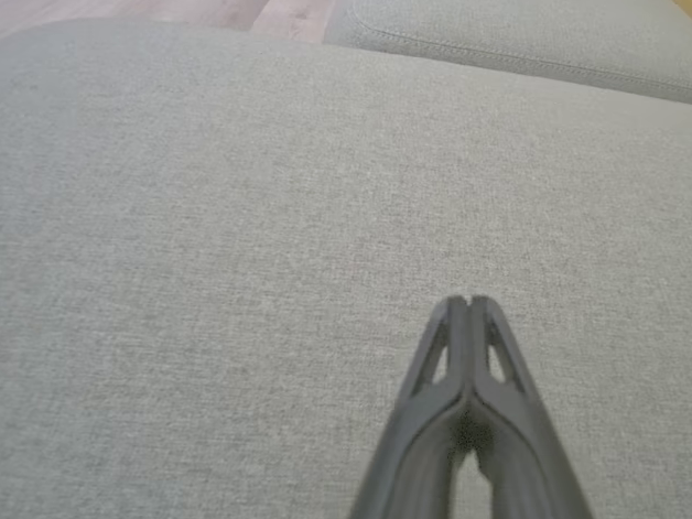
Between point (349, 334) and point (348, 56), the one that lies farther from the camera is point (348, 56).
Between point (187, 492) and point (370, 172), the one that lies farther from the camera is point (370, 172).
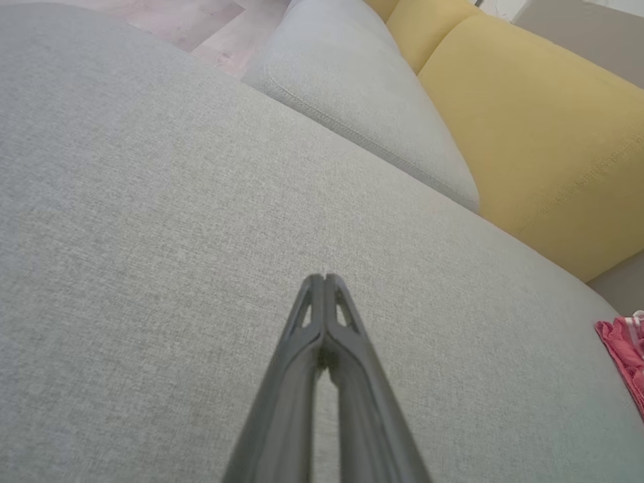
Between point (477, 212) and point (209, 22), the one that lies farther from the camera is point (209, 22).
Between point (102, 335) and point (149, 207), the one that lies farther from the camera is point (149, 207).
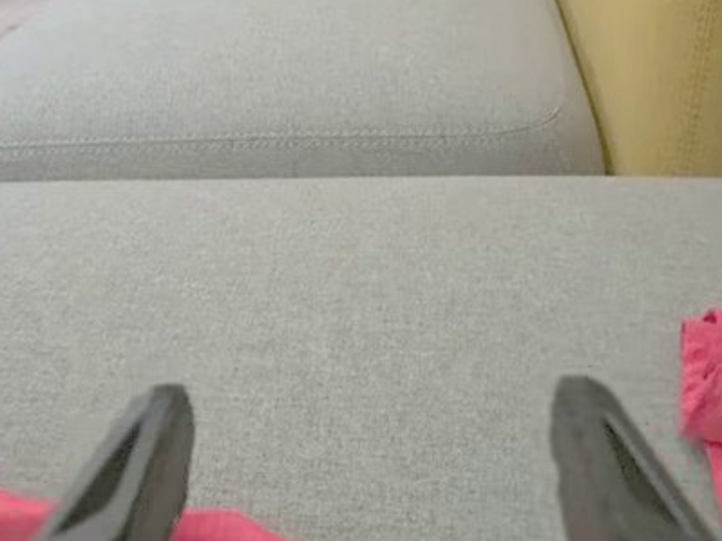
Between point (661, 47) and point (152, 344), the one that lies farther from the camera is point (661, 47).
Between point (113, 142) and point (589, 75), the one that lies farther from the camera is point (589, 75).
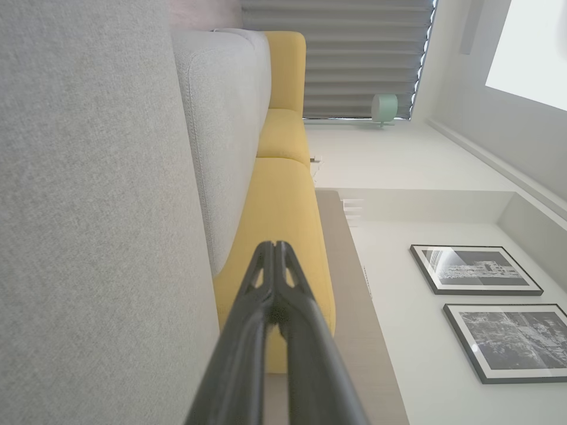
Between point (317, 118) and point (39, 264), the one that lies farther from the camera is point (317, 118).
Between point (255, 202) and point (217, 238), the one that lies farther from the camera is point (255, 202).
